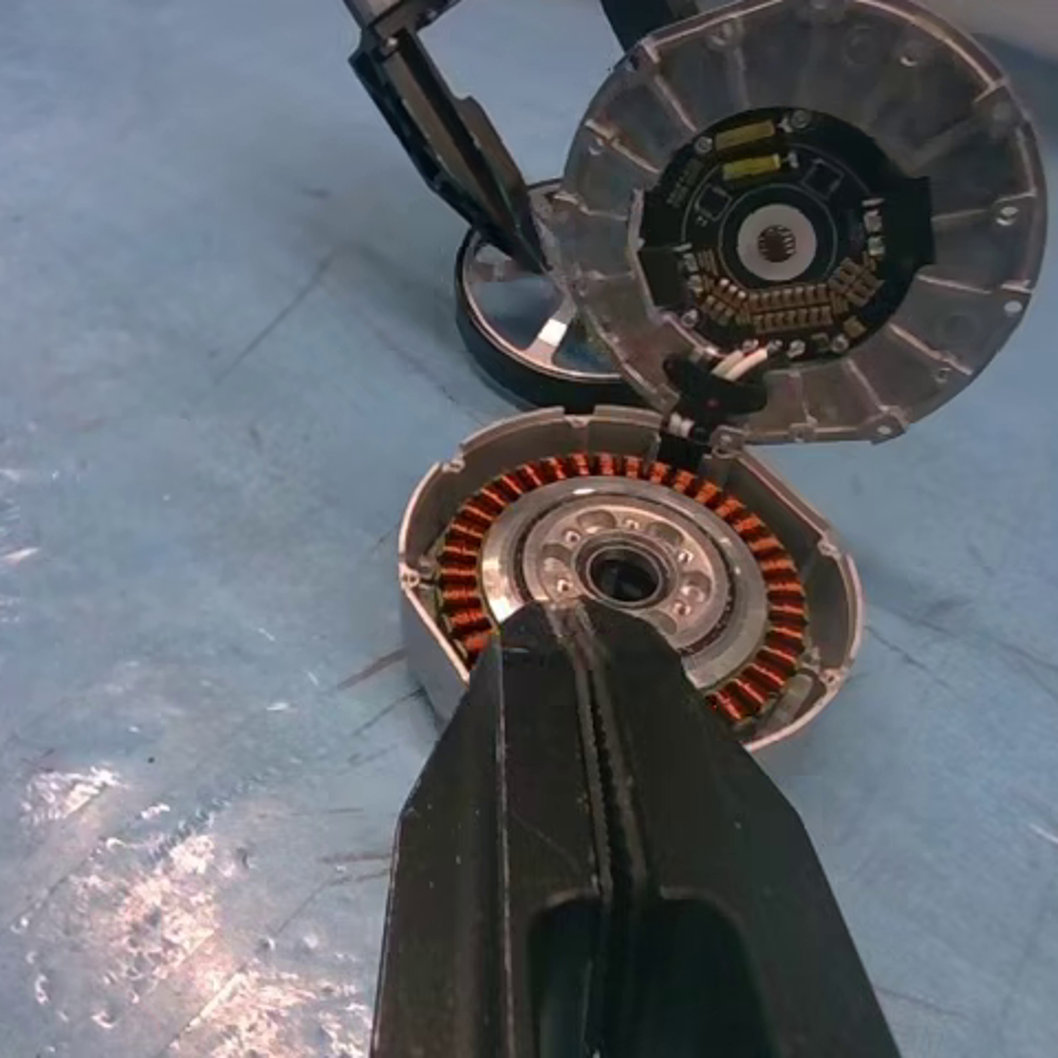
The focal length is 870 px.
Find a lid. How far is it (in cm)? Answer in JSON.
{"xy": [801, 203], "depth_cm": 15.5}
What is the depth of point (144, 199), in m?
0.298
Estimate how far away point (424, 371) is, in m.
0.248
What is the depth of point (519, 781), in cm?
6.8
